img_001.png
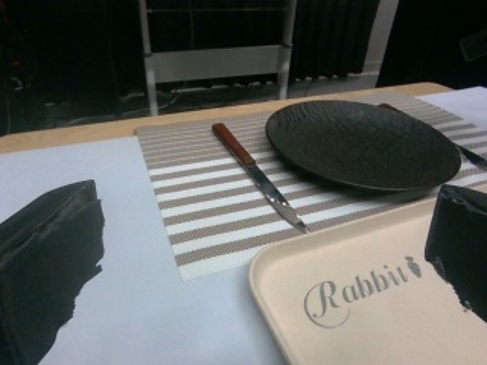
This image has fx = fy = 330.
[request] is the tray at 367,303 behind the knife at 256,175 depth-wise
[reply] No.
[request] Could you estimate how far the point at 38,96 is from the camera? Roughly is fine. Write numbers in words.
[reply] One hundred seventy-two centimetres.
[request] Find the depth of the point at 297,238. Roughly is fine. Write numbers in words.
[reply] Twenty-five centimetres.
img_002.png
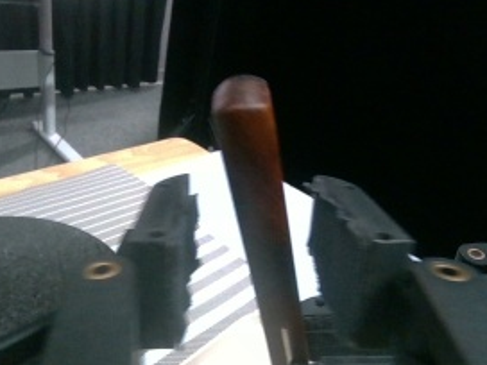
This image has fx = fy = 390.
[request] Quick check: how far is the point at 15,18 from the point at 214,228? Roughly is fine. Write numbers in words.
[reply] One hundred eighty-three centimetres.
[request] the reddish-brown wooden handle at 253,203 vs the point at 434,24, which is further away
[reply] The point at 434,24.
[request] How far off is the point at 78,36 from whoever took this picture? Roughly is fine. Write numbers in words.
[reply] Two hundred eight centimetres.
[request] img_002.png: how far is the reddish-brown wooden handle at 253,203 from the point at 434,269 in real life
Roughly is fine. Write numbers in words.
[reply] Four centimetres.
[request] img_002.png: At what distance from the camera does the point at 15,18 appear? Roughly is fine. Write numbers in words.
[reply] One hundred seventy-three centimetres.
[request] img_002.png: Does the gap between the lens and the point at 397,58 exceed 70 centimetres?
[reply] Yes.
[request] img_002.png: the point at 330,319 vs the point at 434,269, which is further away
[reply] The point at 330,319.
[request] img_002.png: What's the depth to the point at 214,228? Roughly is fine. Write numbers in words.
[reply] Forty-three centimetres.
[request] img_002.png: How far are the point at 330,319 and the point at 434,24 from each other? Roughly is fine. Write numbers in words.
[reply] Eighty-nine centimetres.
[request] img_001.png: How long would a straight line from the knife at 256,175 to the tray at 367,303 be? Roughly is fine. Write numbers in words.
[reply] Sixteen centimetres.
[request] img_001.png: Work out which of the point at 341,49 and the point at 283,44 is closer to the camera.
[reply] The point at 283,44.
